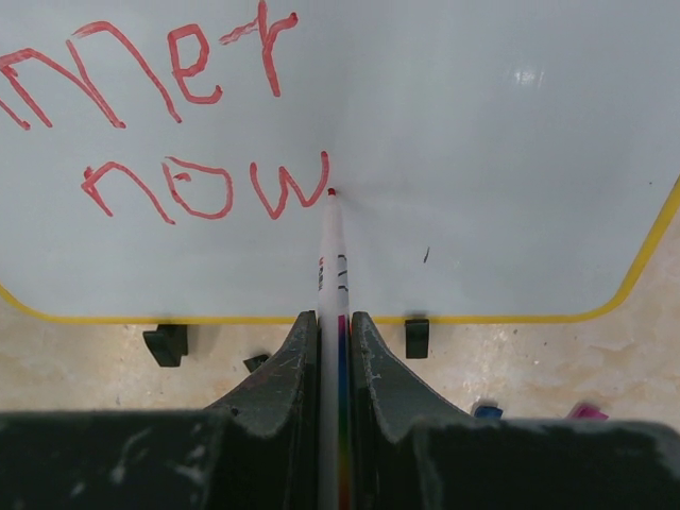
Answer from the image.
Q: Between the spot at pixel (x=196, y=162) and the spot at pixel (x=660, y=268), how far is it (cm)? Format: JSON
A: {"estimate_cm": 26.6}
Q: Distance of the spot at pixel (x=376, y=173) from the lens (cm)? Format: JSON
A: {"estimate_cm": 18.7}
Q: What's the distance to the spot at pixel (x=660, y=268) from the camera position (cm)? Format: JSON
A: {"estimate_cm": 26.7}
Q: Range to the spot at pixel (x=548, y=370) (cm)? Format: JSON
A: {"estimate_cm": 27.5}
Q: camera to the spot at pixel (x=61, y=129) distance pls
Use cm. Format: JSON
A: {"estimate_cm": 18.2}
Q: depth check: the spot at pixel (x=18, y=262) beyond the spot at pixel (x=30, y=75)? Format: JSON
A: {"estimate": true}
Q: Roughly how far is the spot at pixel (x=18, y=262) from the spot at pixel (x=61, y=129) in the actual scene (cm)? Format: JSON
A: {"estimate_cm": 10.3}
